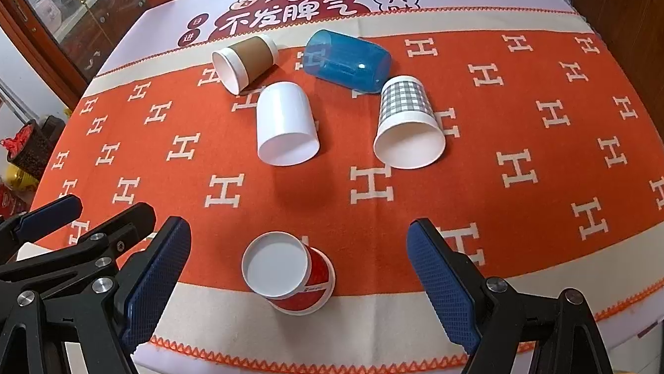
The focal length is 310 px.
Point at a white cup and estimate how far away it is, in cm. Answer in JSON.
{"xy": [286, 127], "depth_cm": 32.6}
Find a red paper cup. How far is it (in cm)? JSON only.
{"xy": [292, 275], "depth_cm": 21.4}
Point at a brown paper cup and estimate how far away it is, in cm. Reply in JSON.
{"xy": [242, 62], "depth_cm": 42.3}
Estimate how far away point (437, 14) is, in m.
0.47
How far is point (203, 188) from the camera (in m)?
0.38
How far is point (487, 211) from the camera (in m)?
0.27
